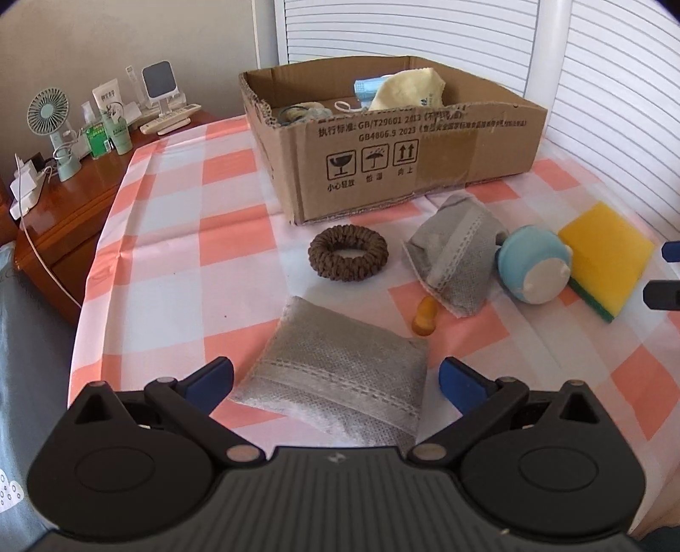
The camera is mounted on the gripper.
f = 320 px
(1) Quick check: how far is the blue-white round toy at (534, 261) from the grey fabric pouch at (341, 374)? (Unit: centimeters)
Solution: 11.9 centimeters.
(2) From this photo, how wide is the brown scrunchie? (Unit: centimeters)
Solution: 4.8 centimeters.
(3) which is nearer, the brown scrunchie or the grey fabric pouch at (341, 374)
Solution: The grey fabric pouch.
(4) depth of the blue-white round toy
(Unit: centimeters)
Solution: 15.0 centimeters.
